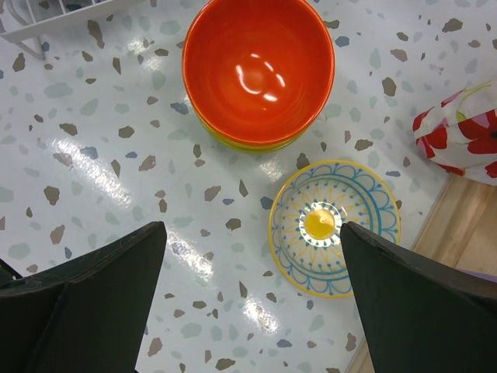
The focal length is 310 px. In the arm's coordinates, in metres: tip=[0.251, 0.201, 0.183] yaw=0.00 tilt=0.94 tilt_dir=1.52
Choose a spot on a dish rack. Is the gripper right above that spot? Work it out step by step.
Dish rack: pixel (59, 19)
Where the gripper would land: (242, 218)
Offset right in the image: about -0.157 m
Offset up in the image: about 0.169 m
Image right, in the arm's axes = (cos(yaw), sin(yaw)) = (cos(0.00), sin(0.00)) = (1.000, 0.000)
Image up, in the arm's axes = (-sin(yaw), cos(yaw)) = (0.000, 1.000)
Move = offset right * image right + offset up * image up = -0.157 * (1.000, 0.000) + 0.169 * (0.000, 1.000) = (-0.157, 0.169) m
Target = tip + move = (0.251, 0.201) + (-0.157, 0.169) = (0.094, 0.370) m
Distance to move = sqrt((-0.157)^2 + 0.169^2) = 0.231 m
Lined up (within 0.02 m)? 0.231 >= 0.02, so no
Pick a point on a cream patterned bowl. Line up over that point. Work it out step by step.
Cream patterned bowl: pixel (331, 193)
Where the gripper would land: (242, 218)
Offset right in the image: about 0.091 m
Offset up in the image: about 0.025 m
Image right, in the arm's axes = (cos(yaw), sin(yaw)) = (cos(0.00), sin(0.00)) = (1.000, 0.000)
Image up, in the arm's axes = (-sin(yaw), cos(yaw)) = (0.000, 1.000)
Move = offset right * image right + offset up * image up = 0.091 * (1.000, 0.000) + 0.025 * (0.000, 1.000) = (0.091, 0.025) m
Target = tip + move = (0.251, 0.201) + (0.091, 0.025) = (0.342, 0.226) m
Distance to move = sqrt(0.091^2 + 0.025^2) = 0.094 m
Lined up before moving (within 0.02 m)? 0.094 >= 0.02, so no
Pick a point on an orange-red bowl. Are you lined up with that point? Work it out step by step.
Orange-red bowl: pixel (259, 56)
Where the gripper would land: (242, 218)
Offset right in the image: about 0.011 m
Offset up in the image: about 0.132 m
Image right, in the arm's axes = (cos(yaw), sin(yaw)) = (cos(0.00), sin(0.00)) = (1.000, 0.000)
Image up, in the arm's axes = (-sin(yaw), cos(yaw)) = (0.000, 1.000)
Move = offset right * image right + offset up * image up = 0.011 * (1.000, 0.000) + 0.132 * (0.000, 1.000) = (0.011, 0.132) m
Target = tip + move = (0.251, 0.201) + (0.011, 0.132) = (0.262, 0.333) m
Distance to move = sqrt(0.011^2 + 0.132^2) = 0.132 m
Lined up (within 0.02 m)? 0.132 >= 0.02, so no
